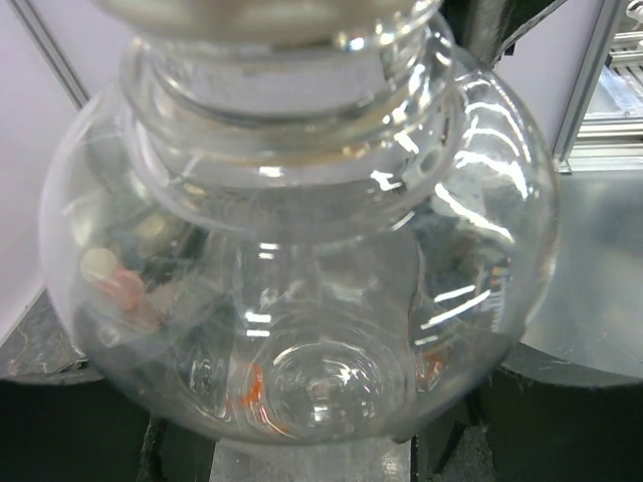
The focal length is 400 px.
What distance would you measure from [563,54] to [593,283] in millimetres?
403

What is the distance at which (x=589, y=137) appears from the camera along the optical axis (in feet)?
2.788

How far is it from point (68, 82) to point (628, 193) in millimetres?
1144

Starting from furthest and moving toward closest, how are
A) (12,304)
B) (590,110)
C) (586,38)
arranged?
(590,110) > (12,304) > (586,38)

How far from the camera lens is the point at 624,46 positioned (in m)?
1.020

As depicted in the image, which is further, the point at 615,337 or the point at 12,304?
the point at 12,304

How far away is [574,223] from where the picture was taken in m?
0.697

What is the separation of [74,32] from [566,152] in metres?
1.014

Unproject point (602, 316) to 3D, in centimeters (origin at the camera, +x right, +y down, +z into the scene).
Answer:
(40.2, 10.9, 56.9)

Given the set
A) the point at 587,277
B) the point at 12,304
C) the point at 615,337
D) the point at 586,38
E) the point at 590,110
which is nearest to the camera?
the point at 615,337

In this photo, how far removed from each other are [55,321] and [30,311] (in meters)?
0.069

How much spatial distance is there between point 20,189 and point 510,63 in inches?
37.53

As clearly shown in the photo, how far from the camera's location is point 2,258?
719 millimetres

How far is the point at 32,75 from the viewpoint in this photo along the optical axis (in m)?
0.764

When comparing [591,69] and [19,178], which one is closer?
[591,69]

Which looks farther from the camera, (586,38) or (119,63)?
(119,63)

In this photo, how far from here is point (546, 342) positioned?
55.7cm

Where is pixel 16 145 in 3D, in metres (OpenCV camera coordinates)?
(-0.589, -0.185, 0.739)

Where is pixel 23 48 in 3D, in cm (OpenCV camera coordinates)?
(-57.9, -37.0, 74.5)

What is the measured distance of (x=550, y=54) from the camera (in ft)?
2.266

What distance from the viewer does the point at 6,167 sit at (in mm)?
724

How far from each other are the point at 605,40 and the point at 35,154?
41.90 inches

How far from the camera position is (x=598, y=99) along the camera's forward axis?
92.0 cm
